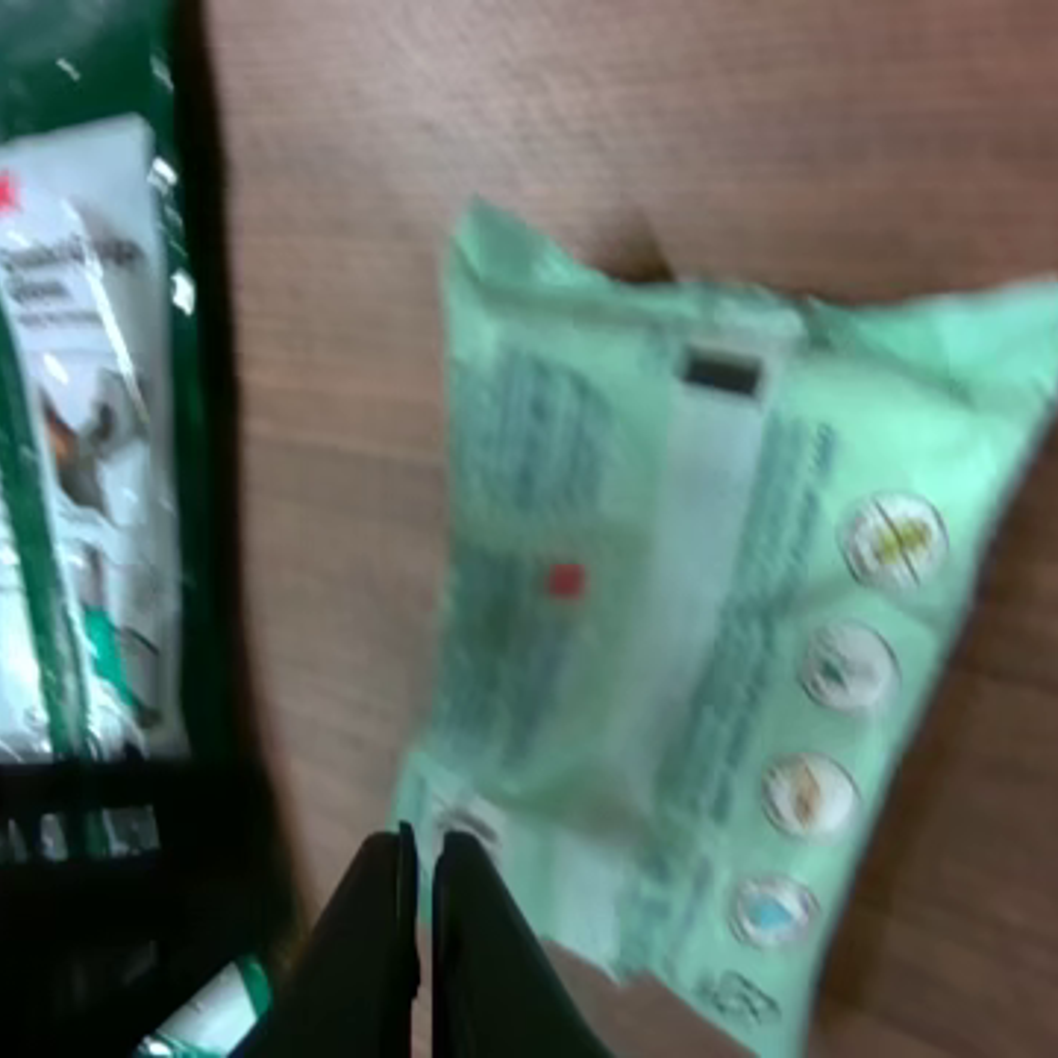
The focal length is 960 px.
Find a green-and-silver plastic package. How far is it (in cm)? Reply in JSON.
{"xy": [742, 454], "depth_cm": 12.2}
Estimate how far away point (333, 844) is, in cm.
22.7
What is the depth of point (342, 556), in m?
0.203
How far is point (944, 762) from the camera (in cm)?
14.0
